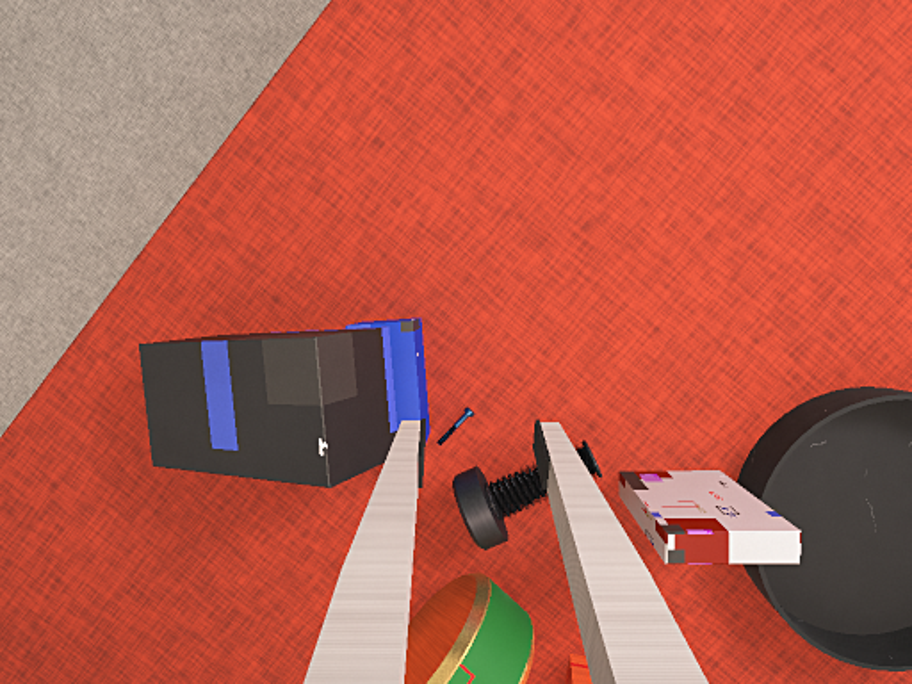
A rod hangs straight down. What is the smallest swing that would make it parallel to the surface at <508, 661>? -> 37 deg
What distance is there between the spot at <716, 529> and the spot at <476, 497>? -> 101mm
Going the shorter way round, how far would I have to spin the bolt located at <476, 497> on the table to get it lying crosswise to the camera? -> 25 deg
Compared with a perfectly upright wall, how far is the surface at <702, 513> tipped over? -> 0 deg
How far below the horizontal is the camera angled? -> 85 deg
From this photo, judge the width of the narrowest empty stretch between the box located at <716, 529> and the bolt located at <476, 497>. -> 13mm
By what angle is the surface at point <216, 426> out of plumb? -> 63 deg
